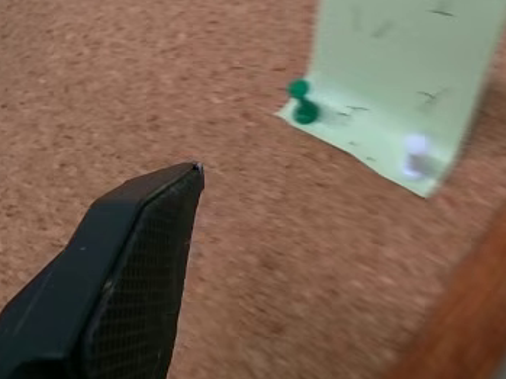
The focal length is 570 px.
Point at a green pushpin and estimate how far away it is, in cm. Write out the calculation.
Location: (308, 109)
Opposite edges: (298, 80), (308, 124)
Span in pixels = sqrt((308 - 298)**2 + (124 - 80)**2) = 45 px
Real span ~ 1.4 cm
Distance from the camera = focal length * real span / span in pixels = 570 * 1.4 / 45 = 17.7 cm
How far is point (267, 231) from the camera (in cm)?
14.9
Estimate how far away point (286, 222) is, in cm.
15.0
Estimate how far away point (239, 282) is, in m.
0.140
